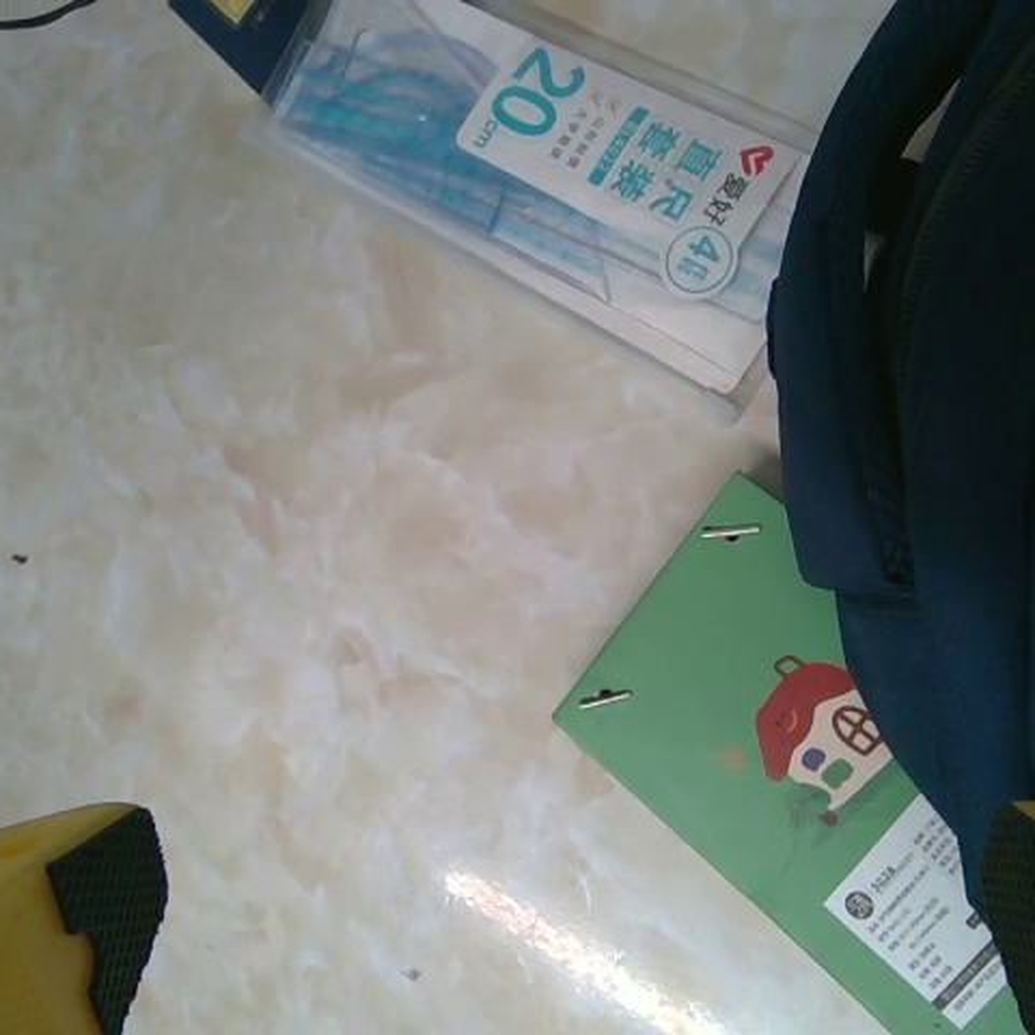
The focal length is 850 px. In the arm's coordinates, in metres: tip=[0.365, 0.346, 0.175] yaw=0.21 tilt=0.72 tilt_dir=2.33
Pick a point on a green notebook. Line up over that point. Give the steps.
Green notebook: pixel (785, 801)
Where the gripper would land: (800, 732)
Offset right in the image ≈ -0.005 m
Offset up in the image ≈ -0.018 m
Image right, in the arm's axes = (cos(yaw), sin(yaw)) = (cos(0.21), sin(0.21)) = (0.978, 0.208)
Image up, in the arm's axes = (-sin(yaw), cos(yaw)) = (-0.208, 0.978)
Move = offset right × image right + offset up × image up = -0.005 × (0.978, 0.208) + (-0.018) × (-0.208, 0.978) = (-0.001, -0.019) m
Target = tip + move = (0.365, 0.346) + (-0.001, -0.019) = (0.364, 0.327) m
Length of the move = √((-0.001)² + (-0.019)²) = 0.019 m
Lined up already (within 0.02 m)? 0.019 < 0.02, so yes
